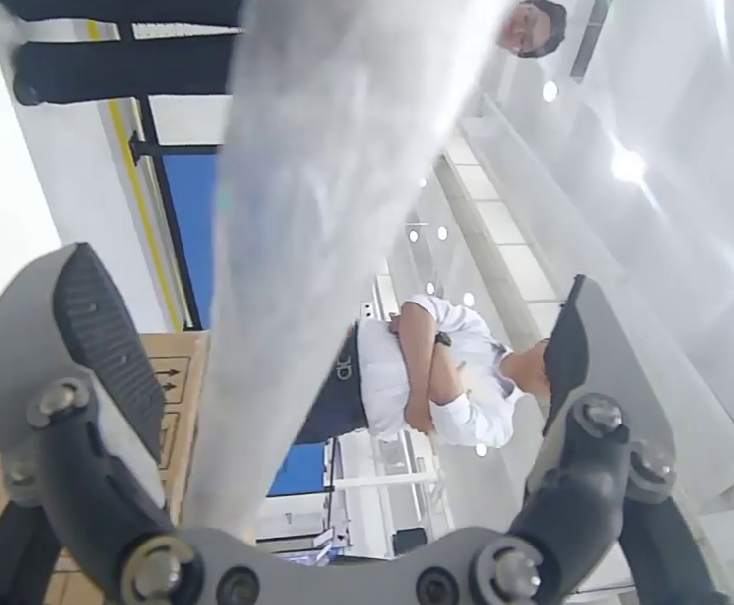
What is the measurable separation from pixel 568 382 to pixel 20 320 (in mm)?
109

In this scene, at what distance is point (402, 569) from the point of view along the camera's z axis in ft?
0.210

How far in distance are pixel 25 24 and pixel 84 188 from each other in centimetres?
63.3

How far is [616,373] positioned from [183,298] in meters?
3.257

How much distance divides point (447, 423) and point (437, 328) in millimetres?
267

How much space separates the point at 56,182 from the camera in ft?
5.071

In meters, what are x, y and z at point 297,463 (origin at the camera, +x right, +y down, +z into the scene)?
(-0.657, 1.516, 4.568)

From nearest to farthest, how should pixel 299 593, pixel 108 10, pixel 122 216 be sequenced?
pixel 299 593 < pixel 108 10 < pixel 122 216

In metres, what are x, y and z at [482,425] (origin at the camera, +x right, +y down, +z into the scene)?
(0.317, 0.338, 1.356)

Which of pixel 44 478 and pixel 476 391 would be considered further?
pixel 476 391

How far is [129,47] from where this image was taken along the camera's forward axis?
128.7 centimetres

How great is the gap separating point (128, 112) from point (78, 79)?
3.226 ft

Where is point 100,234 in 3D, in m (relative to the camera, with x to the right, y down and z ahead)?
(-1.141, -0.288, 1.936)

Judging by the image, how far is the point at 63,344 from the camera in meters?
0.084

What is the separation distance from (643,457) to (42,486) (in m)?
0.098

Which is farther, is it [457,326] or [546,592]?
[457,326]

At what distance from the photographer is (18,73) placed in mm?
1254

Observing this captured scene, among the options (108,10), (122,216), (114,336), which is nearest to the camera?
(114,336)

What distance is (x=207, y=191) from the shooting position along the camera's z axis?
2.554 m

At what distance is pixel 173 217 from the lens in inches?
104.33

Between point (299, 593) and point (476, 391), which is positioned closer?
point (299, 593)

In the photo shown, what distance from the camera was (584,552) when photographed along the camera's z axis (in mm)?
68

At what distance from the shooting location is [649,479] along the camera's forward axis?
3.24 inches
